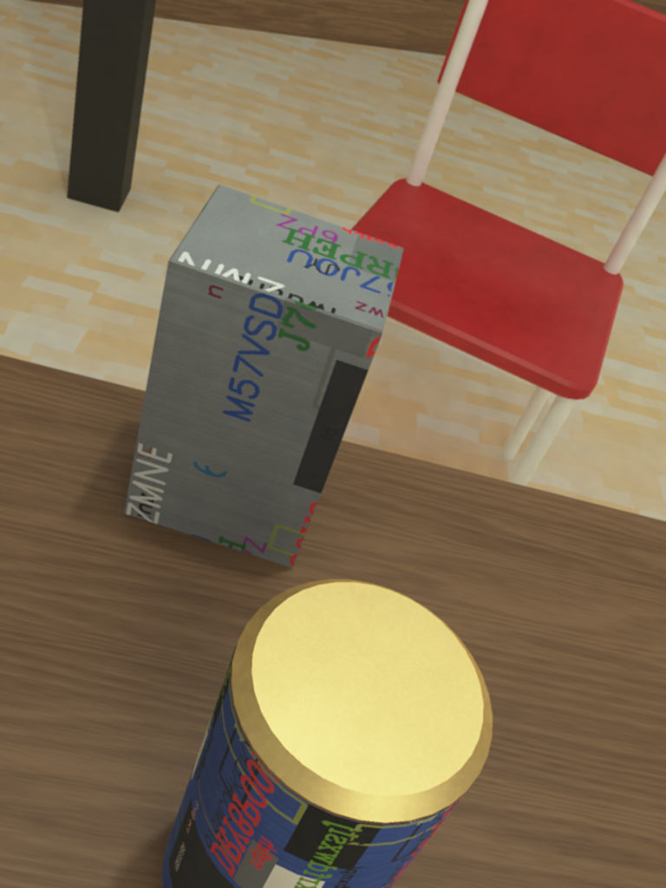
### How far from the camera would you say the can seen at (331, 745) is?
A. 41 cm
B. 83 cm
C. 20 cm
C

### Tell me which of the box seen at (256, 372) and pixel (608, 235) is more distant from the lens.
A. pixel (608, 235)
B. the box seen at (256, 372)
A

### Depth reading at pixel (128, 704)?
A. 33 cm
B. 17 cm
A

### What's the z-distance of pixel (298, 320) from the camera?
A. 45 cm
B. 31 cm
B

### Need to know if pixel (203, 325) is further from the camera than pixel (132, 381).
A. No
B. Yes
A

### Please tell me the depth of pixel (266, 322) as seen from the camera.
A. 18 cm
B. 32 cm
C. 6 cm
D. 10 cm
B

### If I drew a straight line from the box seen at (256, 372) to pixel (137, 874), how long would it be?
A. 161 cm
B. 77 cm
C. 36 cm
D. 17 cm
D

